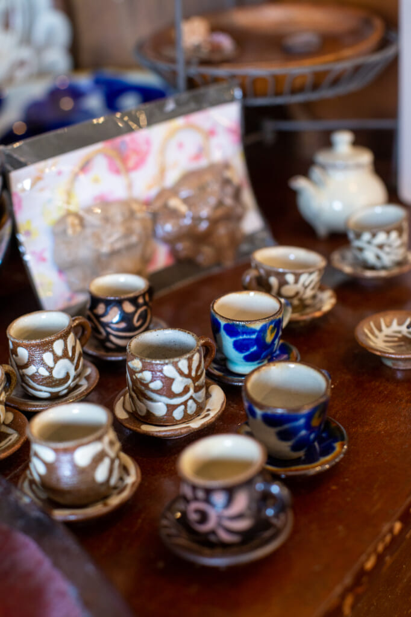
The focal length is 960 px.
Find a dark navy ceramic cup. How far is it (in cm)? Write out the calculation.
Position in the image: (287, 406)
Endpoints: (284, 458), (288, 363)
Span in the image = sqrt((288 - 284)**2 + (458 - 363)**2) = 95 px
Actual span ~ 3.3 cm
Distance from the camera = focal length * actual span / span in the image = 960 * 3.3 / 95 = 33.3 cm
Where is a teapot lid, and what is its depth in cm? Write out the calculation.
Position in the image: (343, 152)
Endpoints: (316, 152), (372, 153)
Span in the image = sqrt((372 - 316)**2 + (153 - 152)**2) = 56 px
Actual span ~ 3.2 cm
Distance from the camera = focal length * actual span / span in the image = 960 * 3.2 / 56 = 54.9 cm
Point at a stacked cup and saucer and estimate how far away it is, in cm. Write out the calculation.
Position in the image: (226, 504)
Endpoints: (217, 566), (234, 435)
Span in the image = sqrt((234 - 217)**2 + (566 - 435)**2) = 132 px
Actual span ~ 4.1 cm
Distance from the camera = focal length * actual span / span in the image = 960 * 4.1 / 132 = 29.8 cm
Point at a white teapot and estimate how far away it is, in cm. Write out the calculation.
Position in the image: (338, 185)
Endpoints: (312, 226), (363, 147)
Span in the image = sqrt((363 - 312)**2 + (226 - 147)**2) = 94 px
Actual span ~ 5.3 cm
Distance from the camera = focal length * actual span / span in the image = 960 * 5.3 / 94 = 54.1 cm
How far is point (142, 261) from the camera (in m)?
0.480
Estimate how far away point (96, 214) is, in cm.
45.7
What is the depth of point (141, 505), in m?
0.338
